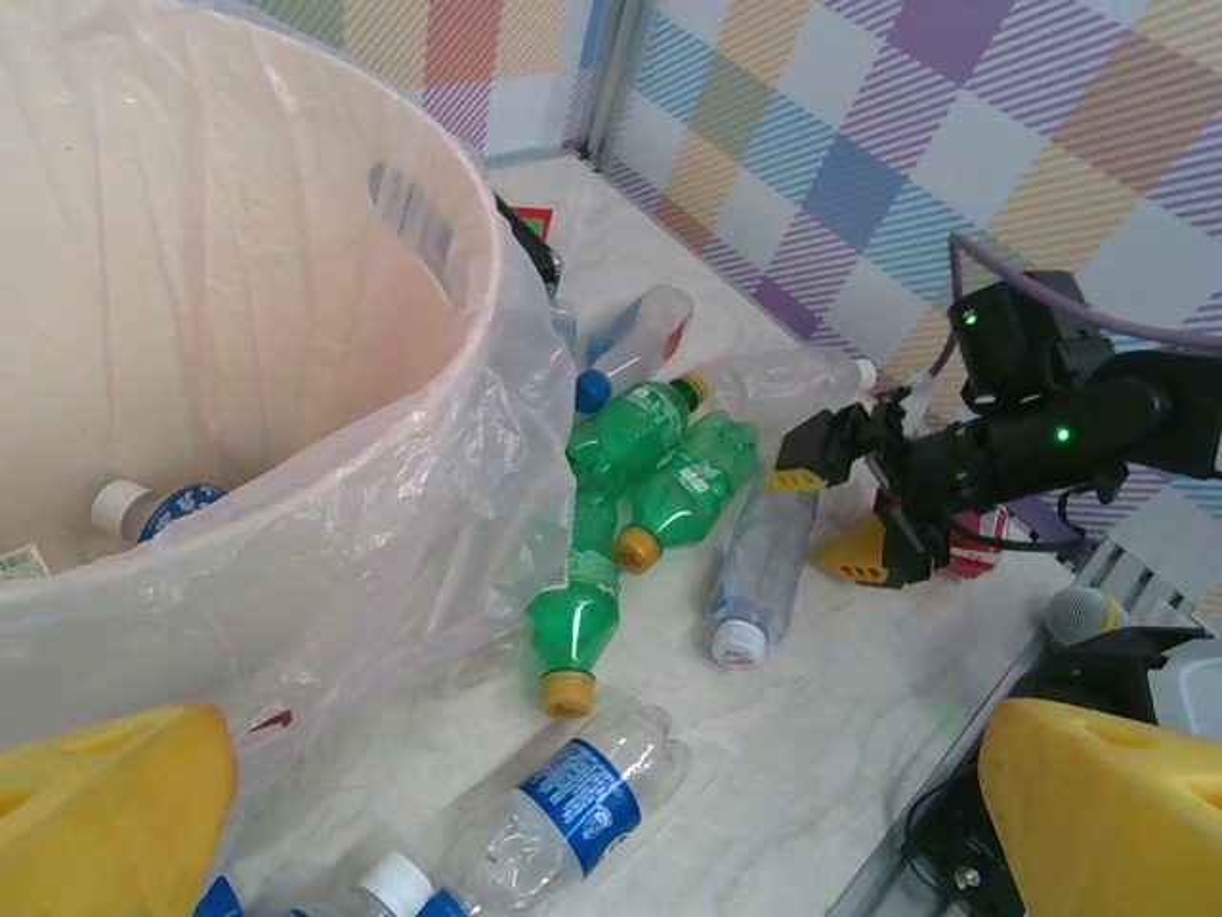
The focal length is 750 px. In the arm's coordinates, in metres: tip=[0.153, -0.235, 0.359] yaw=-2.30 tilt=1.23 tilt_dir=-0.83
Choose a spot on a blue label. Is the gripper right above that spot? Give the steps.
Blue label: at (569, 799)
Going straight down, the gripper lands: below the picture
Offset right in the picture ≈ 0.064 m
Offset up in the picture ≈ 0.095 m
Picture right, in the arm's axes = (cos(yaw), sin(yaw)) = (cos(-2.30), sin(-2.30)) = (-0.666, -0.746)
Picture up, in the arm's axes = (-sin(yaw), cos(yaw)) = (0.746, -0.666)
Move = offset right × picture right + offset up × picture up = 0.064 × (-0.666, -0.746) + 0.095 × (0.746, -0.666) = (0.028, -0.111) m
New position = tip + move = (0.153, -0.235) + (0.028, -0.111) = (0.181, -0.346) m
Length of the move = √(0.028² + (-0.111)²) = 0.114 m
Lined up (within 0.02 m)? 0.114 ≥ 0.02, so no
